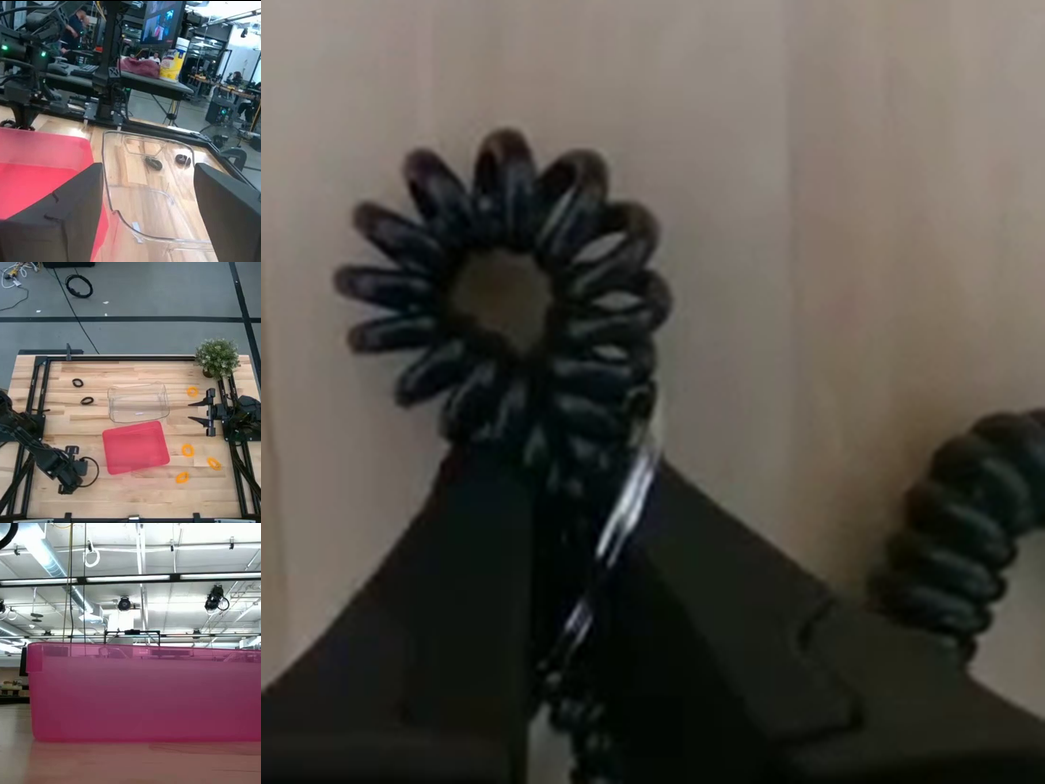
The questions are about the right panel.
How far away does the black spring keychain at (503, 302) sit from the point where this was shot in millimetres? A rough figure will do.
Answer: ~96 millimeters
How far away does the spot at (795, 116) sit from the point where this was shot in millimetres? A rough figure will do.
Answer: ~90 millimeters
How far away does the spot at (571, 172) sit from the point where this was shot in millimetres? A rough figure will do.
Answer: ~90 millimeters
How far away does the spot at (441, 222) sit from the point where this was shot in millimetres? A rough figure will do.
Answer: ~89 millimeters
How far away does the spot at (910, 778) sit from the point where this was shot in millimetres? A rough figure will do.
Answer: ~51 millimeters
How far away does the spot at (689, 149) sit from the point where this was shot in millimetres? A rough figure will do.
Answer: ~90 millimeters
